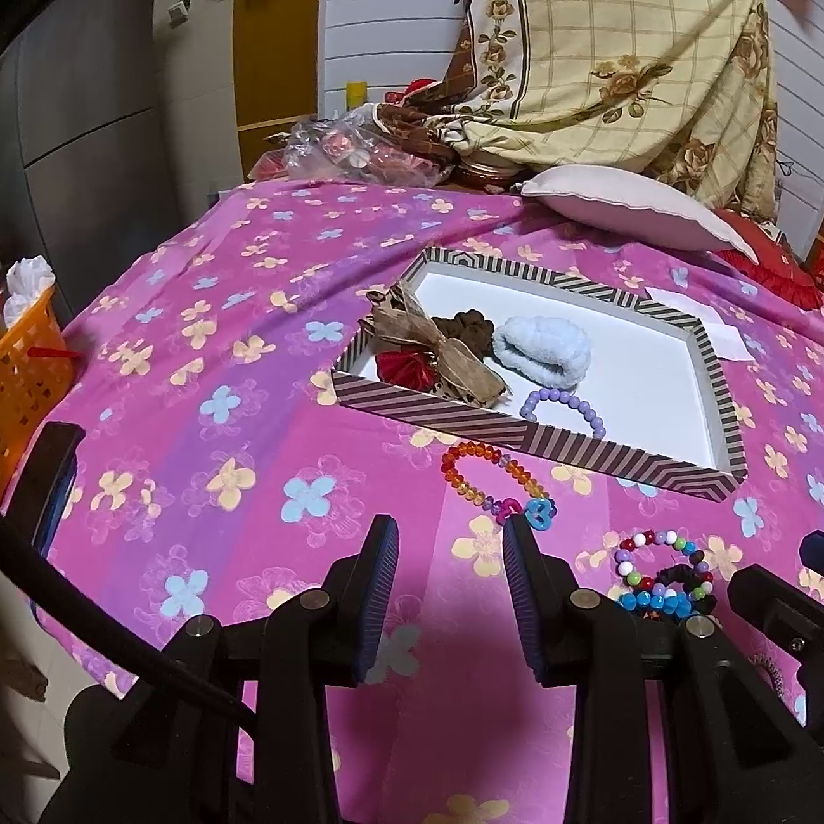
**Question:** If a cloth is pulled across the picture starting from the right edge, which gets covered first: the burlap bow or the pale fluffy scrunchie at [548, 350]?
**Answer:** the pale fluffy scrunchie

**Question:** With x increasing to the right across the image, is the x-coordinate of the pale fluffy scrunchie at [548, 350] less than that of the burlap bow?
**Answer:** no

